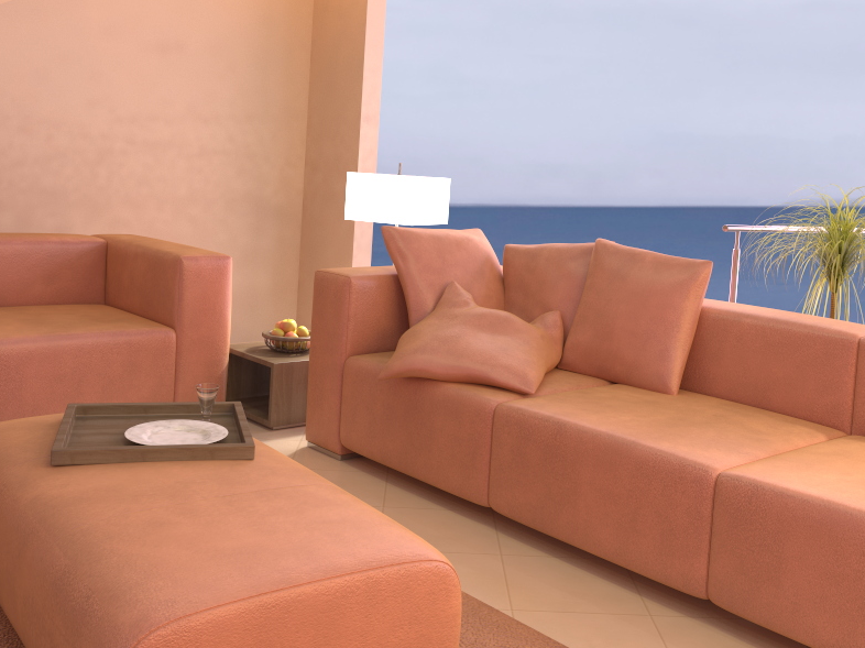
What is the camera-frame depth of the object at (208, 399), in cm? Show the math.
Edges: (215, 384), (205, 419)
Real size parallel to the image plane: about 9.5 cm
Size in pixels = sqrt((215 - 205)^2 + (419 - 384)^2) = 36 px
Focal length: about 980 px
Depth = focal length * real size / size in pixels = 980 * 9.5 / 36 = 258.6 cm
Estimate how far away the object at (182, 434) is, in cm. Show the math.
Edges: (124, 433), (227, 430)
Real size parallel to the image plane: about 25.0 cm
Size in pixels = sqrt((227 - 124)^2 + (433 - 430)^2) = 103 px
Depth = focal length * real size / size in pixels = 980 * 25.0 / 103 = 237.9 cm
